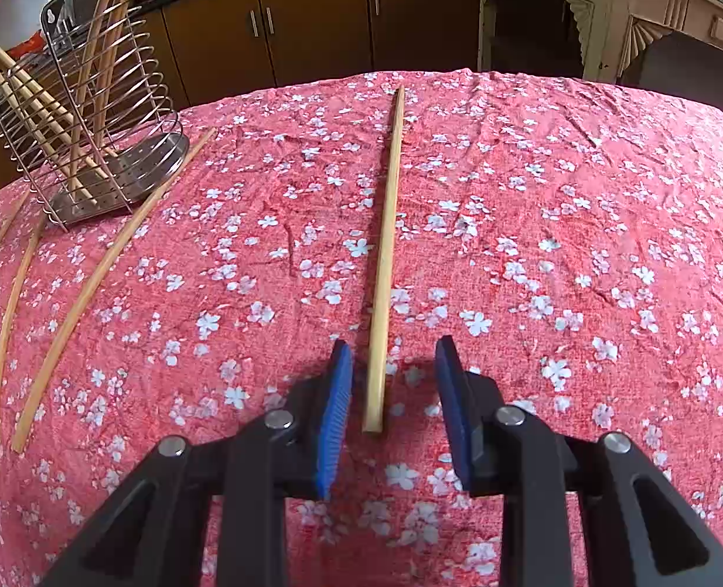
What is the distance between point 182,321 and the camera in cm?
15.0

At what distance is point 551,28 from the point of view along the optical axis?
95.6 centimetres

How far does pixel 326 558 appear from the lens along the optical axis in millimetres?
92

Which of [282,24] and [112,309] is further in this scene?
[282,24]

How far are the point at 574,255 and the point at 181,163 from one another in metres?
0.250

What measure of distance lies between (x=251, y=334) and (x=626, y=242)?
0.188 m

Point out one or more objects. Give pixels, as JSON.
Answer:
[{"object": "wire utensil holder", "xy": [96, 128]}]

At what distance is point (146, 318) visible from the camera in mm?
153

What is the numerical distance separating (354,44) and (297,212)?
4.027 ft

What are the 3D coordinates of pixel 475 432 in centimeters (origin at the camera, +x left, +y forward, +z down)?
(-2.5, 7.6, 3.2)

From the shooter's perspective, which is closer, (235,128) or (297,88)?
(235,128)

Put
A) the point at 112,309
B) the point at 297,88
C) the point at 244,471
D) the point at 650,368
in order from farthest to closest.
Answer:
1. the point at 297,88
2. the point at 112,309
3. the point at 650,368
4. the point at 244,471

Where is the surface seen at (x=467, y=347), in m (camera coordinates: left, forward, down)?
(-0.039, 0.130, 0.021)

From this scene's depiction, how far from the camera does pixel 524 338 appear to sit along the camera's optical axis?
0.129m

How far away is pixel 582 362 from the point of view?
0.119 m

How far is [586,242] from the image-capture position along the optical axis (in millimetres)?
152

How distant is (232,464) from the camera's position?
6.7 cm

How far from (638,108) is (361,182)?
0.303 meters
